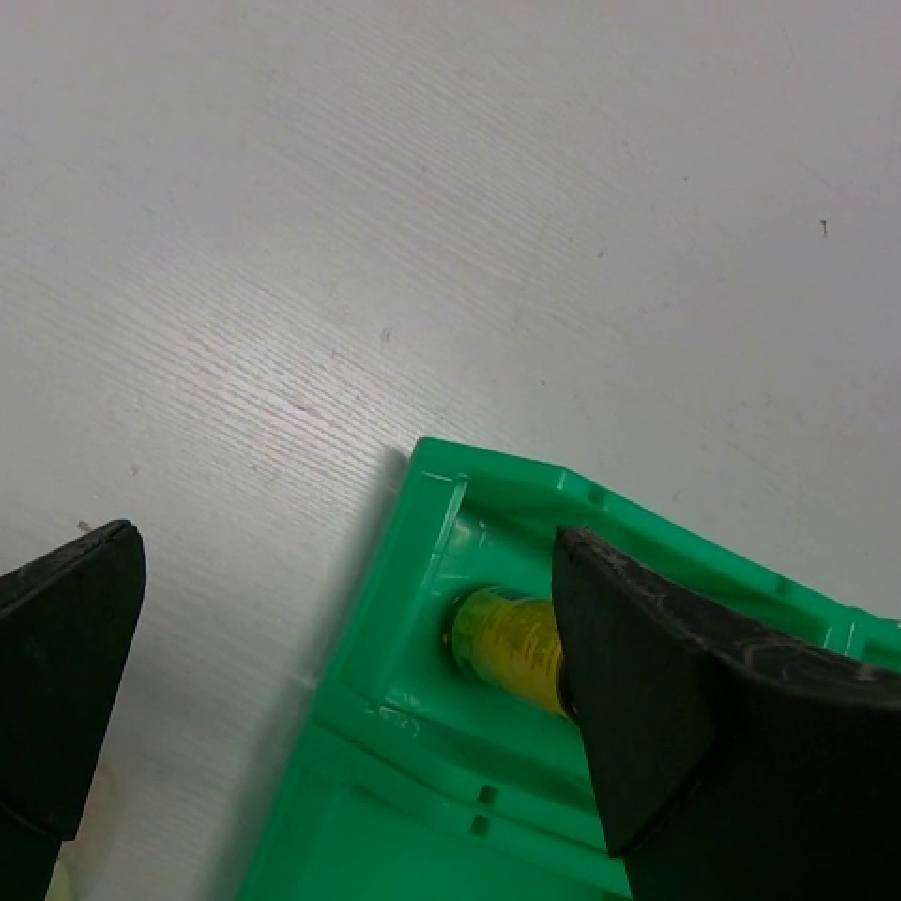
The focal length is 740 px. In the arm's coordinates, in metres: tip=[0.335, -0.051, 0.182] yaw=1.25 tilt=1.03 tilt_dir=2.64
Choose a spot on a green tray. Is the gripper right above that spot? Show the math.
Green tray: pixel (428, 787)
Going straight down, the gripper lands at: (244, 541)
Error right in the image: about 0.056 m
Error up in the image: about -0.084 m
Image right, in the arm's axes = (cos(yaw), sin(yaw)) = (cos(1.25), sin(1.25)) = (0.315, 0.949)
Image up, in the arm's axes = (-sin(yaw), cos(yaw)) = (-0.949, 0.315)
Move = error right * image right + error up * image up = 0.056 * (0.315, 0.949) + (-0.084) * (-0.949, 0.315) = (0.097, 0.027) m
Target = tip + move = (0.335, -0.051) + (0.097, 0.027) = (0.432, -0.024) m
Distance to move = sqrt(0.097^2 + 0.027^2) = 0.101 m
Lined up (within 0.02 m)? 0.101 >= 0.02, so no
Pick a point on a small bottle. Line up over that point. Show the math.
Small bottle: pixel (503, 639)
Going straight down, the gripper lands at: (244, 541)
Error right in the image: about 0.090 m
Error up in the image: about -0.036 m
Image right, in the arm's axes = (cos(yaw), sin(yaw)) = (cos(1.25), sin(1.25)) = (0.315, 0.949)
Image up, in the arm's axes = (-sin(yaw), cos(yaw)) = (-0.949, 0.315)
Move = error right * image right + error up * image up = 0.090 * (0.315, 0.949) + (-0.036) * (-0.949, 0.315) = (0.063, 0.074) m
Target = tip + move = (0.335, -0.051) + (0.063, 0.074) = (0.398, 0.023) m
Distance to move = sqrt(0.063^2 + 0.074^2) = 0.097 m
Lined up before moving (within 0.02 m)? 0.097 >= 0.02, so no
